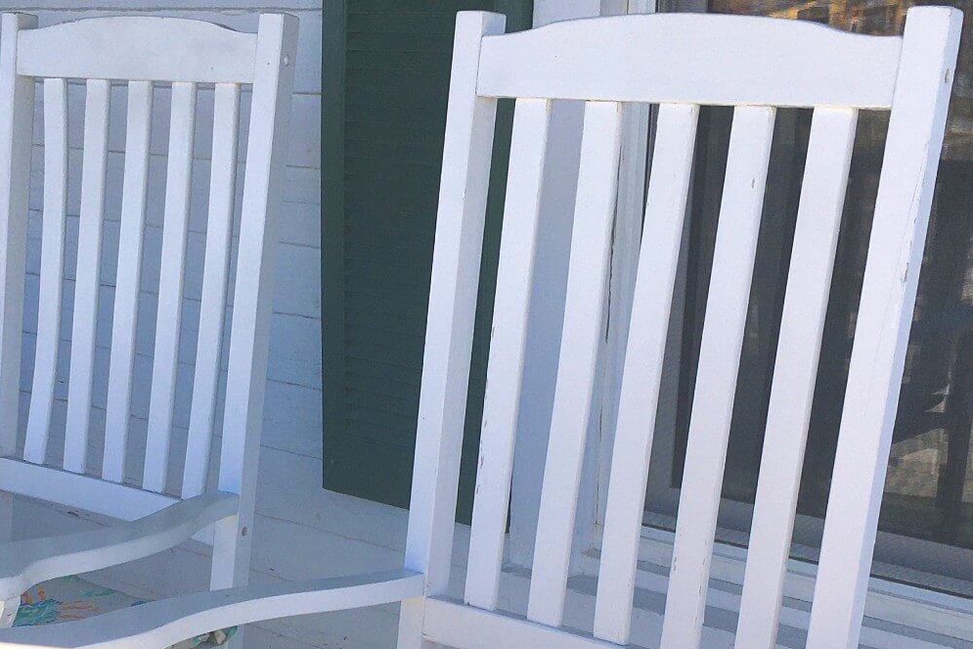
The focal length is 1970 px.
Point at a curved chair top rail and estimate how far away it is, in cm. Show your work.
Pixel: (696, 60)
Edges: (484, 60), (897, 64)
Size in the image = sqrt((897 - 484)^2 + (64 - 60)^2) = 413 px
Real size ≈ 40.6 cm
Distance from the camera = focal length * real size / size in the image = 1970 * 40.6 / 413 = 193.7 cm
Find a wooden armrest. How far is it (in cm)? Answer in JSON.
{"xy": [172, 625], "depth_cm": 191.2}
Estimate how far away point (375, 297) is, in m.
2.90
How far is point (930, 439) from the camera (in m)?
2.54
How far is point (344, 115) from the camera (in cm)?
284.4
